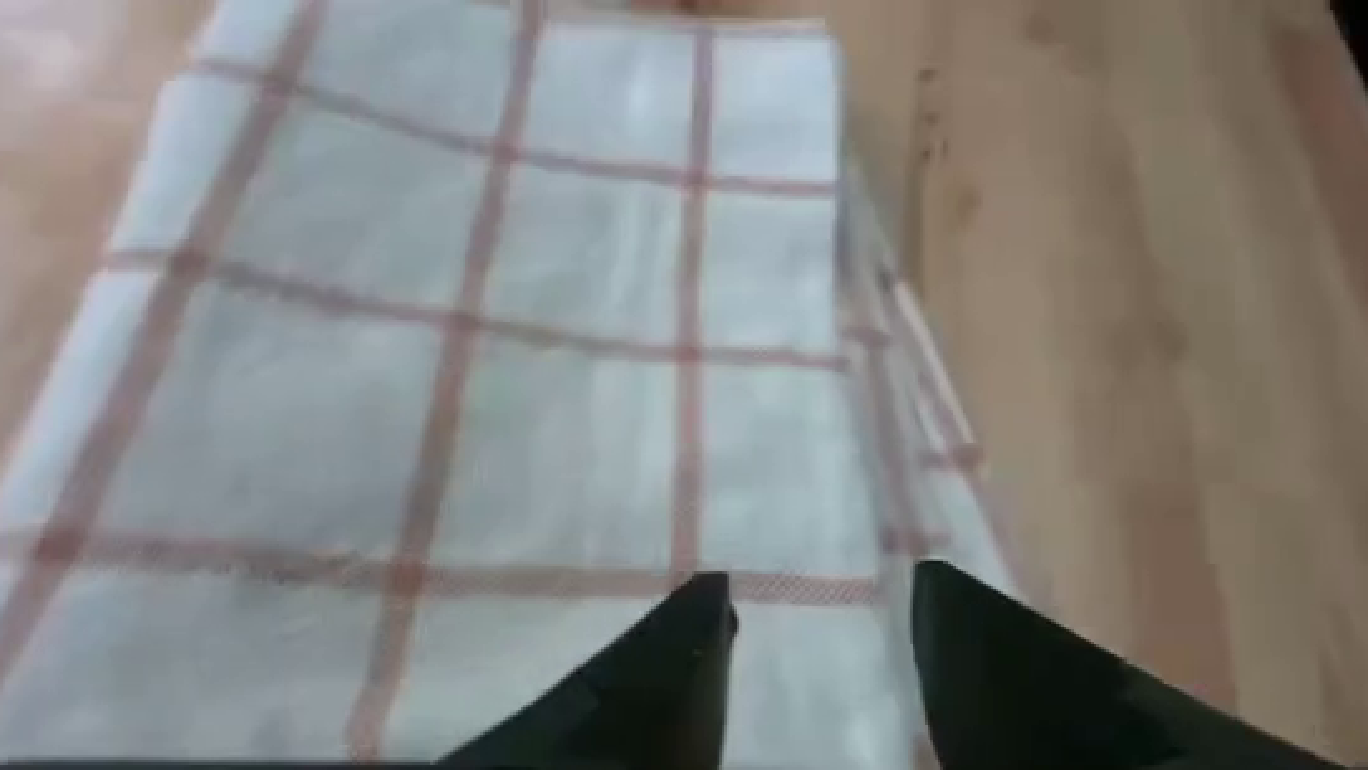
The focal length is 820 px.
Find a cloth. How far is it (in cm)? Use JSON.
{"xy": [476, 386], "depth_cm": 21.2}
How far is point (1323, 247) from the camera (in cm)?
32.5
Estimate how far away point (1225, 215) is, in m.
0.32
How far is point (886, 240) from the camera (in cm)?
27.0
